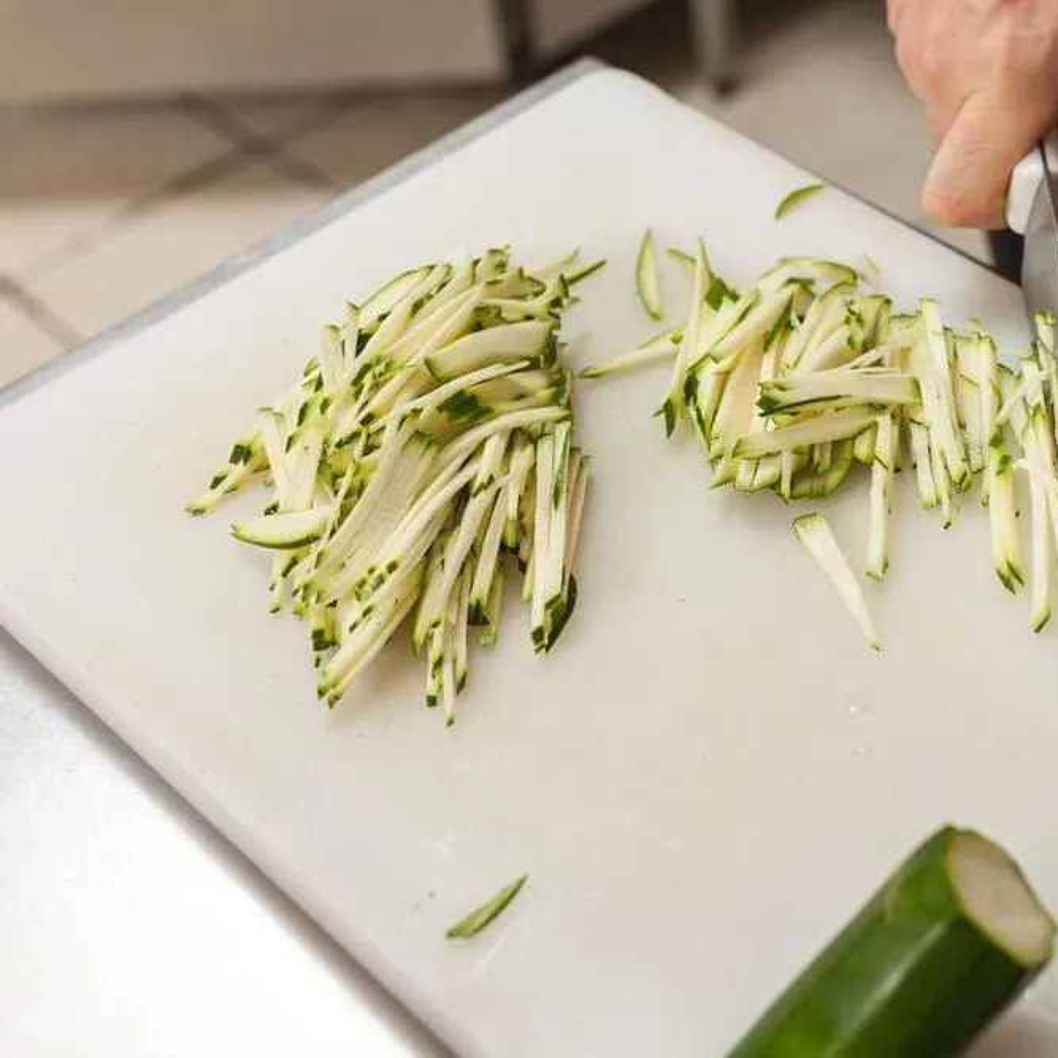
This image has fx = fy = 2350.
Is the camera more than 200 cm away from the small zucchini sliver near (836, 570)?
no
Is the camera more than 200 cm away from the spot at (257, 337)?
no
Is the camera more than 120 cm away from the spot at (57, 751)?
no
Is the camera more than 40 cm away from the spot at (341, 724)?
yes
